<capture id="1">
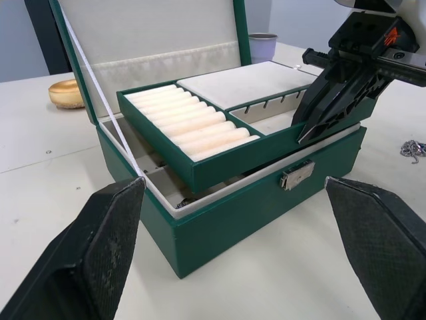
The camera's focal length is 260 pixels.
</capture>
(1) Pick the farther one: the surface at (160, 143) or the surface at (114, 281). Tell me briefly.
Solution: The surface at (160, 143).
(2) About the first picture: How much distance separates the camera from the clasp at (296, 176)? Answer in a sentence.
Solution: It's 0.212m away.
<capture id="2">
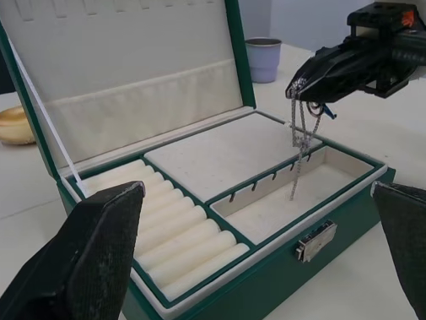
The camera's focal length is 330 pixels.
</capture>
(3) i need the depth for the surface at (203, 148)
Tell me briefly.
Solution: Estimated at 0.334m.
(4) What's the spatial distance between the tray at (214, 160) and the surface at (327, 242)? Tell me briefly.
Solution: Straight line: 0.126m.
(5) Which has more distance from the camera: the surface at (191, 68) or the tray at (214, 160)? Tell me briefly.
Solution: The surface at (191, 68), by depth.
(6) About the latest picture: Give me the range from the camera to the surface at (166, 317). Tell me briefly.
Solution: Roughly 0.166m.
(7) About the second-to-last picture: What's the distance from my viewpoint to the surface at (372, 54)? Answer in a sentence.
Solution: It's roughly 0.181m from the lens.
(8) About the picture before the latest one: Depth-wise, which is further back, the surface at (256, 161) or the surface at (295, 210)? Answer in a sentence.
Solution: The surface at (295, 210) is farther.
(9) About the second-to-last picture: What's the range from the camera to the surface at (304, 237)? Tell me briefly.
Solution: 0.225m.
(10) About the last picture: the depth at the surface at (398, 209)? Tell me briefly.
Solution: About 0.085m from the camera.
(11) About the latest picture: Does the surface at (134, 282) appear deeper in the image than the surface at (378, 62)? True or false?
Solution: false
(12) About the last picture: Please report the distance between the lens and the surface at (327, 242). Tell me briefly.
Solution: About 0.237m from the camera.
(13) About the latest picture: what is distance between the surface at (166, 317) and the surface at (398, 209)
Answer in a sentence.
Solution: The distance is about 0.127m.
